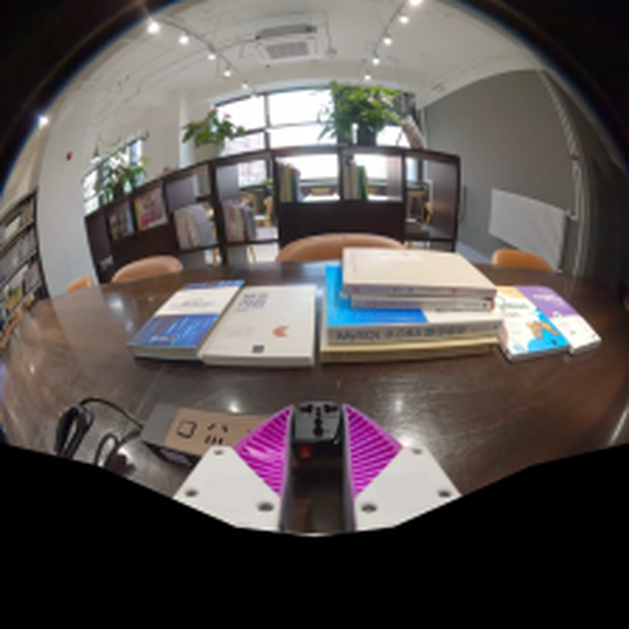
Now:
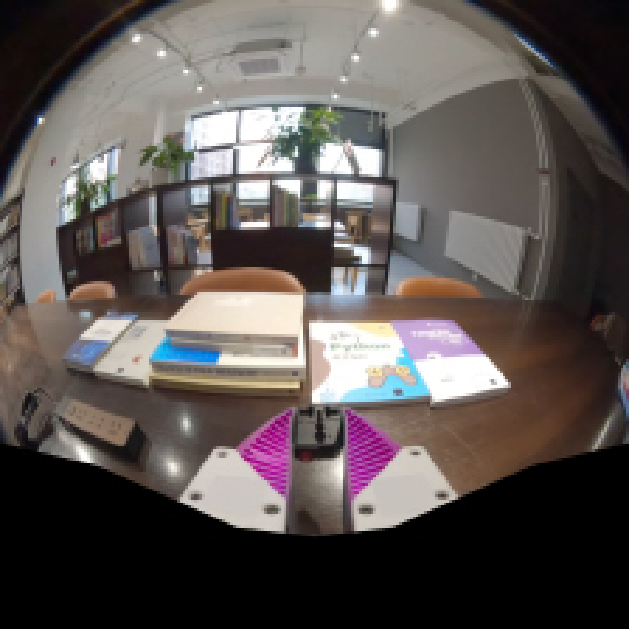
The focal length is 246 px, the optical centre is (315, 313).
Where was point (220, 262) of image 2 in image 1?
[286, 236]
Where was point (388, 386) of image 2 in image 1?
[546, 337]
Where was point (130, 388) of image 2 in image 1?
[279, 373]
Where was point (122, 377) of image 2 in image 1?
[265, 358]
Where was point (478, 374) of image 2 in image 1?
[586, 330]
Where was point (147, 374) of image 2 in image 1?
[312, 349]
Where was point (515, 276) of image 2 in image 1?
[558, 255]
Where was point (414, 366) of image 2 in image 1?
[551, 322]
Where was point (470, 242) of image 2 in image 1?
[513, 221]
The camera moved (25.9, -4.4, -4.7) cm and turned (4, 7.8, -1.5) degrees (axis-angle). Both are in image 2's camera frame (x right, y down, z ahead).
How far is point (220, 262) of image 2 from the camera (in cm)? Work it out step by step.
Match in image 1: (286, 236)
Lens distortion: too large to triangulate
Estimated depth ≈ 151.2 cm
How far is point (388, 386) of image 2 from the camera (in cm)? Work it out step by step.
Match in image 1: (546, 337)
Lens distortion: too large to triangulate
Estimated depth ≈ 38.5 cm
